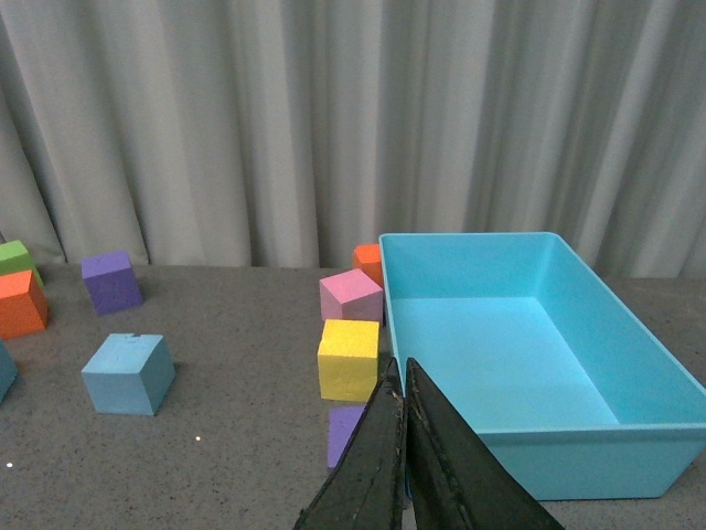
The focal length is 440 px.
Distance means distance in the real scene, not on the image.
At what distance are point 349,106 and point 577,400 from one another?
0.474m

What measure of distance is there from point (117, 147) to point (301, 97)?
0.941 ft

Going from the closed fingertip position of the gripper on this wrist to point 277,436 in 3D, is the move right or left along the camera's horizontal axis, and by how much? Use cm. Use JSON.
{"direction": "left", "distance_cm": 8.2}

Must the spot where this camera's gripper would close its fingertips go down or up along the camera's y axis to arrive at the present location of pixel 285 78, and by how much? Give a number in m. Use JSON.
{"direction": "up", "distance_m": 0.273}

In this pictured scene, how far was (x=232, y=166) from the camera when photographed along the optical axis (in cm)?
64.7

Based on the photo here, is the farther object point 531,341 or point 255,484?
point 531,341

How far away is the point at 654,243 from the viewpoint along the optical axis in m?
0.674

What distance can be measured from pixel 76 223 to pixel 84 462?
407 millimetres

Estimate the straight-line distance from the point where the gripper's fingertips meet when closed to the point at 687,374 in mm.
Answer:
367

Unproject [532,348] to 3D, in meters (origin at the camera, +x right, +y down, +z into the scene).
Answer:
(0.218, 0.095, 0.534)

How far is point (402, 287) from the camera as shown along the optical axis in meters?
0.623

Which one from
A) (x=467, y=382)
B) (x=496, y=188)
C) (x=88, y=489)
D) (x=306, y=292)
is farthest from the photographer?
(x=496, y=188)

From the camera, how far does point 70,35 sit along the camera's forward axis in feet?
1.809

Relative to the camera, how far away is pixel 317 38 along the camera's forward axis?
23.11 inches

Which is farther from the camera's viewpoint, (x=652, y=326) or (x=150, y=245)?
(x=150, y=245)

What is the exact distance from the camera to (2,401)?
47.0cm

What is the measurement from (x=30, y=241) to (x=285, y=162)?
44.2cm

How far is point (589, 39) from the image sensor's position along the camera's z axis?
0.555 meters

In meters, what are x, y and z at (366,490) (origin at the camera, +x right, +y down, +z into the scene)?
(0.002, 0.032, 0.063)

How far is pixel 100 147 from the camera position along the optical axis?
62.3 centimetres

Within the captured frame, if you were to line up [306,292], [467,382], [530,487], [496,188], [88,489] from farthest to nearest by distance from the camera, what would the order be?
[496,188] > [306,292] > [467,382] > [88,489] > [530,487]

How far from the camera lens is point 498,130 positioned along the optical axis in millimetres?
647

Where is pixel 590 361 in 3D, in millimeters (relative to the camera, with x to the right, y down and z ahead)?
(264, 102, 487)

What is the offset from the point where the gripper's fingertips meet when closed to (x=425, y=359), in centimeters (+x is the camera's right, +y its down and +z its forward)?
(7.6, 8.2, 41.8)

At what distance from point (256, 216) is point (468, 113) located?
0.355m

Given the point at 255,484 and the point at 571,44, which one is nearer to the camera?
the point at 255,484

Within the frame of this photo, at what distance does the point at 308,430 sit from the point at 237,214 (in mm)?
375
